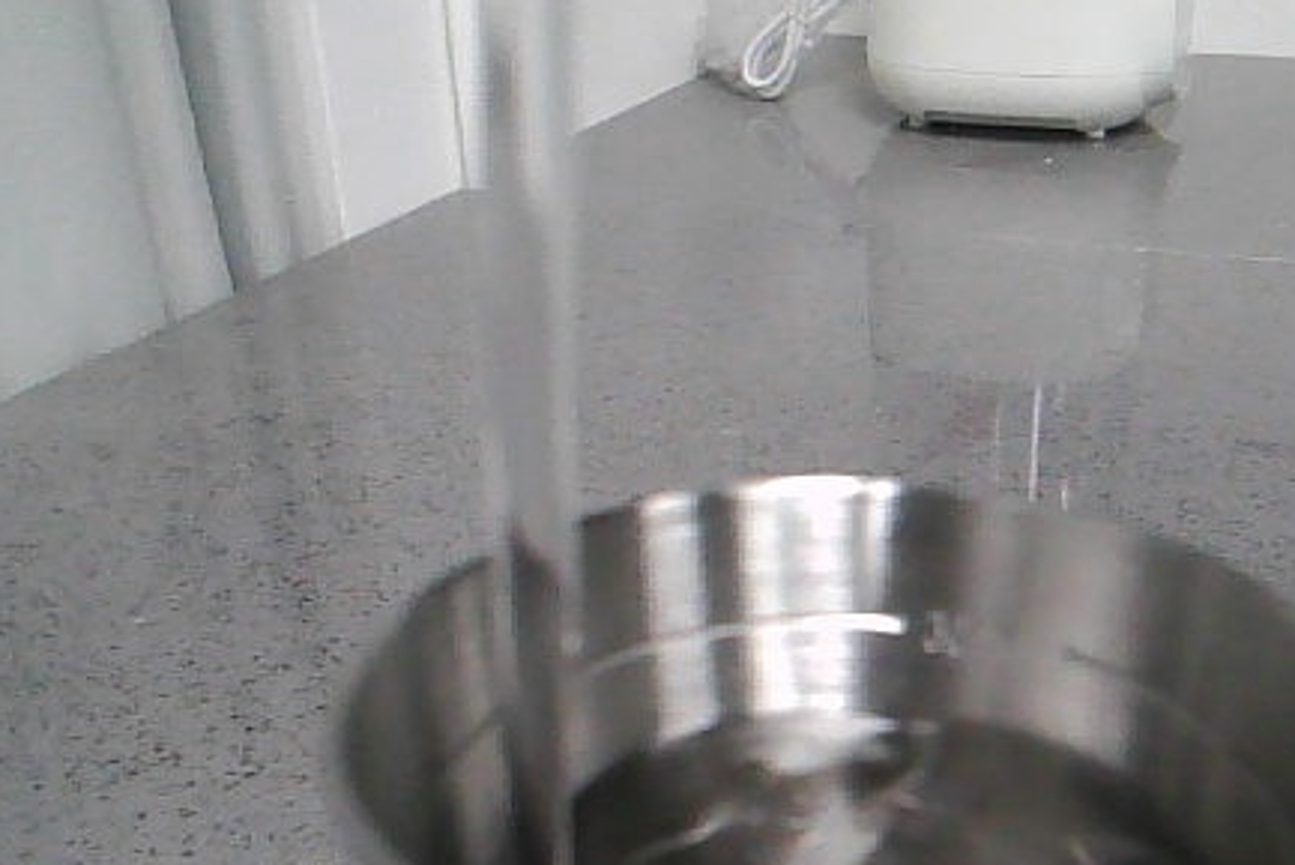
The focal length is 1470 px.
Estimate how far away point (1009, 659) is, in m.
0.135
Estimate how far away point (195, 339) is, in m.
0.631
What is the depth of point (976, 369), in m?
0.613
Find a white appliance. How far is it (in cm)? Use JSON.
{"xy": [1024, 10], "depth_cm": 94.7}
